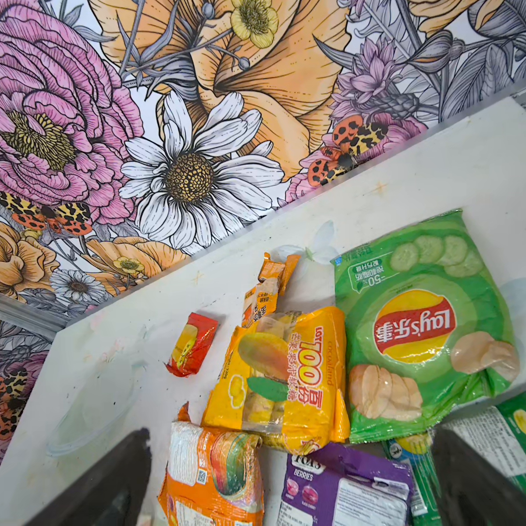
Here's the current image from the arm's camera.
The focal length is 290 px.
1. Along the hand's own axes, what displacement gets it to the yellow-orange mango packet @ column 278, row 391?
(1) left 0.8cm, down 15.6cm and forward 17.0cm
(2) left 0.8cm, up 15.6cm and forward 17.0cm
1
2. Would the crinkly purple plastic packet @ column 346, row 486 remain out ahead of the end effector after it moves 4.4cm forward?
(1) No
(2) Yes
2
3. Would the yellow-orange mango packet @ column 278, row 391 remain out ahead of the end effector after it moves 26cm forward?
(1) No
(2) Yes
1
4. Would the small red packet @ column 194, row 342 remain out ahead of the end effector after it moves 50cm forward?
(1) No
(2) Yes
1
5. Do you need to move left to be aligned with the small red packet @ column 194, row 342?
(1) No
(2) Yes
2
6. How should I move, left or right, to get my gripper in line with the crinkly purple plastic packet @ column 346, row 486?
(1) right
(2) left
1
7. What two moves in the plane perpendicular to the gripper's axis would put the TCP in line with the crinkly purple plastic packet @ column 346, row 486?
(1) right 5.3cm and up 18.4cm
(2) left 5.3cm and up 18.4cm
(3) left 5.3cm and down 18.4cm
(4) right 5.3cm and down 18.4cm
4
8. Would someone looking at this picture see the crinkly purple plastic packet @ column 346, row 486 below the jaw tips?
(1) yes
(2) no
1
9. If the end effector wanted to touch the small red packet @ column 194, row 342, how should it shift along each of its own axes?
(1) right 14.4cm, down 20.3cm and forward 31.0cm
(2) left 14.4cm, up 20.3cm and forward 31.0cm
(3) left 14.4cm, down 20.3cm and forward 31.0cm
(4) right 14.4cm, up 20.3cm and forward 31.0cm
3
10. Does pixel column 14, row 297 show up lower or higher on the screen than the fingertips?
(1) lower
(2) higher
2
